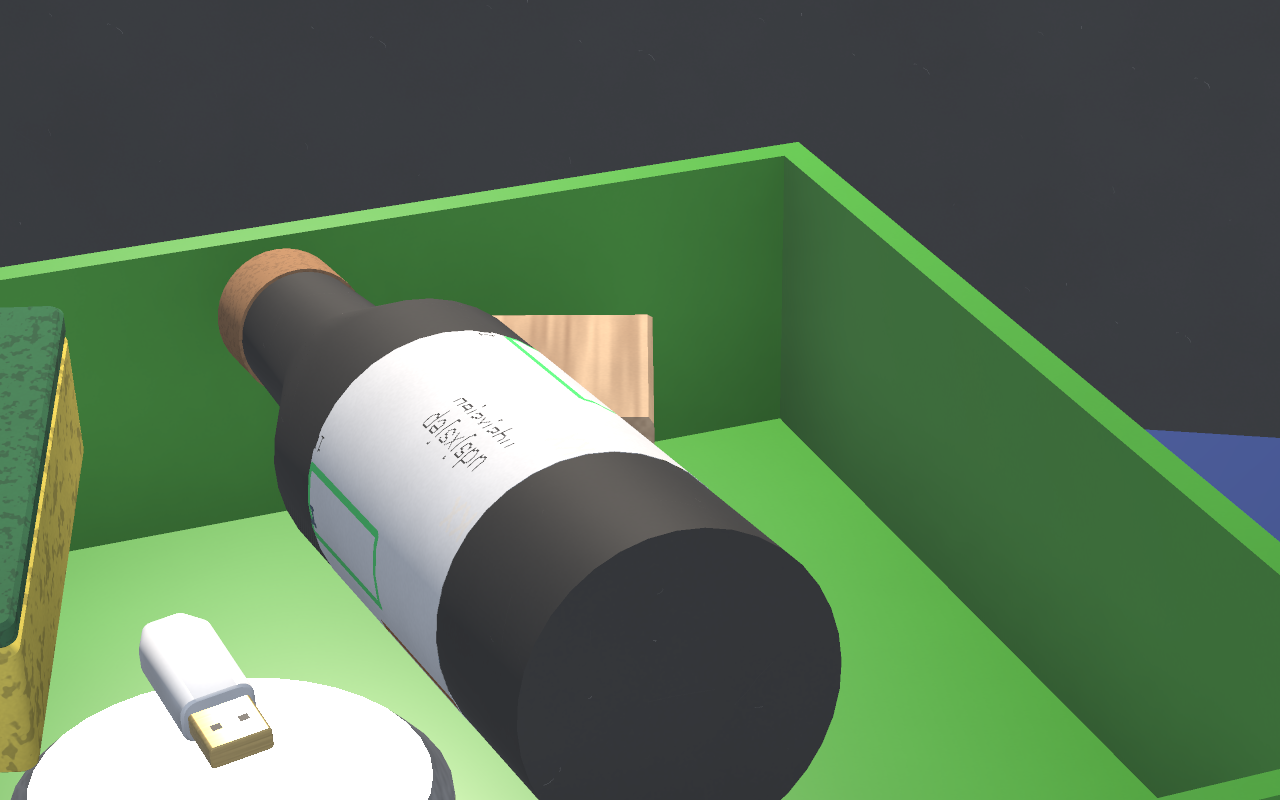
**Question:** Can you tell how far the bottle seen at <535, 547> is from the camera? Give it in cm. Return JSON.
**Answer:** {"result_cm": 57.4}

**Question:** Can you tell how far the spot at <607, 3> is from the camera? Give it in cm. Return JSON.
**Answer:** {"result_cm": 108.6}

**Question:** Can you tell how far the plug seen at <203, 689> is from the camera? Give it in cm. Return JSON.
**Answer:** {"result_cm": 65.3}

**Question:** Can you tell how far the spot at <45, 97> is from the camera? Give it in cm. Return JSON.
**Answer:** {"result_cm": 113.1}

**Question:** Can you tell how far the spot at <1042, 604> is from the camera? Give it in cm. Return JSON.
**Answer:** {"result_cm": 73.6}

